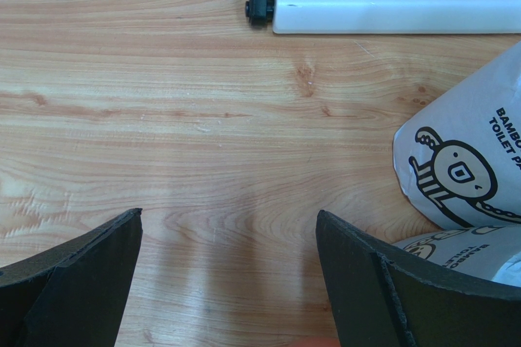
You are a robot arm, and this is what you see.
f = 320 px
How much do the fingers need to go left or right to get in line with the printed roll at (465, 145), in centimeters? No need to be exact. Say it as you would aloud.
twelve centimetres to the right
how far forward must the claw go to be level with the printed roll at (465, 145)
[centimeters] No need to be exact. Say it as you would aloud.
four centimetres
